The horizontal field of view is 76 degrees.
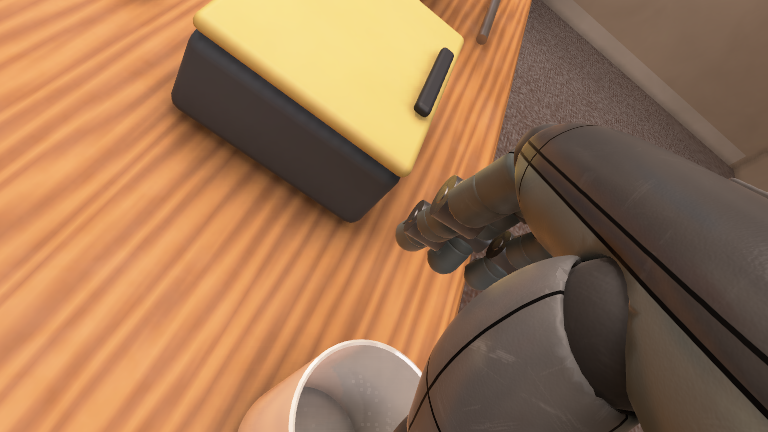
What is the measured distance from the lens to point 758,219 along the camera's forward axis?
0.07 m

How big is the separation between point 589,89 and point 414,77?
2911 millimetres

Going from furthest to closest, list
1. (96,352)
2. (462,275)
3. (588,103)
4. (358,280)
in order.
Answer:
(588,103)
(462,275)
(358,280)
(96,352)

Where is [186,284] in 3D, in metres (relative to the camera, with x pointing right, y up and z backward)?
(-0.131, -0.046, -0.330)

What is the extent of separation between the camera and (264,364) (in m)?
0.33

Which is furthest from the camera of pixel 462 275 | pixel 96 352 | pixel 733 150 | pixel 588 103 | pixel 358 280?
pixel 733 150

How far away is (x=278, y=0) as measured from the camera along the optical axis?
0.37 meters

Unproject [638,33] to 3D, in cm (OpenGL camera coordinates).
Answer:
(166.7, 119.5, -324.9)

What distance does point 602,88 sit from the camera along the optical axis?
3104 mm

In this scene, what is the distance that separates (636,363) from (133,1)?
1.562 feet

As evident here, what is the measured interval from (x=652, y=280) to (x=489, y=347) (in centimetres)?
3.0

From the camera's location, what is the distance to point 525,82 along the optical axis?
2573 mm

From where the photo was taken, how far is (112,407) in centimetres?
27.6

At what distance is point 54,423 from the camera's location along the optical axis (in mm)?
259

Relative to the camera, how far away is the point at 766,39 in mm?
3057

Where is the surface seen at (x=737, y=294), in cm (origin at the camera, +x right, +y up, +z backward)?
(4.5, -1.0, -6.3)

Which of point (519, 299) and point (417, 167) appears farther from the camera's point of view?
point (417, 167)

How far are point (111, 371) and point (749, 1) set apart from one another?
3790mm

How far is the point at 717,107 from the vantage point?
11.243ft

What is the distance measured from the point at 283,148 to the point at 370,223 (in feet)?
0.36

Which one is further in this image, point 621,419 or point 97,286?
point 97,286

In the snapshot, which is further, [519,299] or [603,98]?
[603,98]
